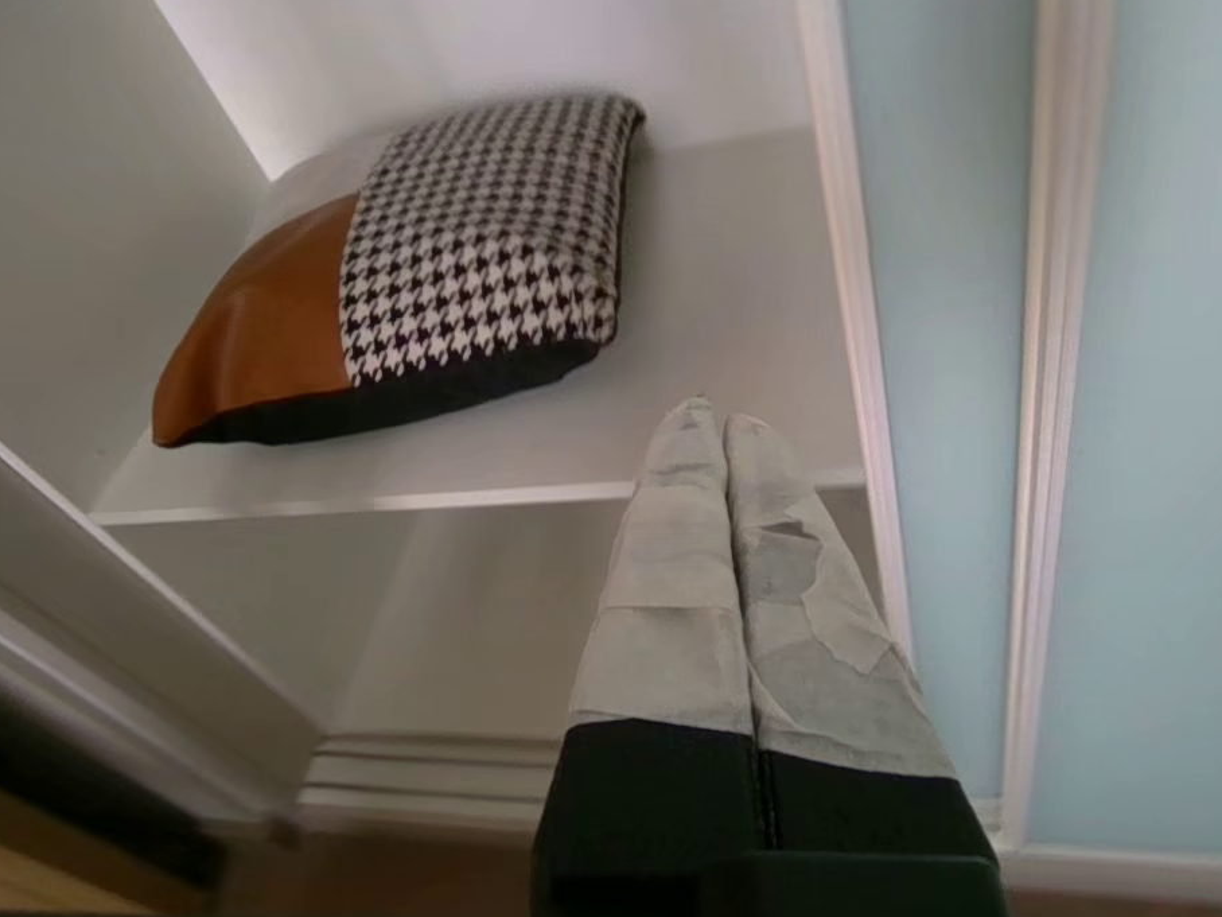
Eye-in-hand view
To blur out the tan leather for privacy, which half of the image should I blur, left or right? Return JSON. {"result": "left"}
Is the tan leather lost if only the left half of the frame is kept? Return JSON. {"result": "no"}
